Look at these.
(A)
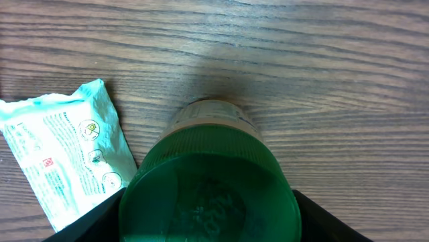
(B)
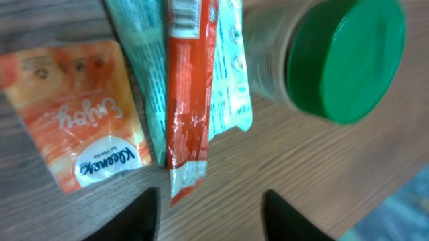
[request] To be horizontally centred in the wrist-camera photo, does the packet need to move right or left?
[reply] right
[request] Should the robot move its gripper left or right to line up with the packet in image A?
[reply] left
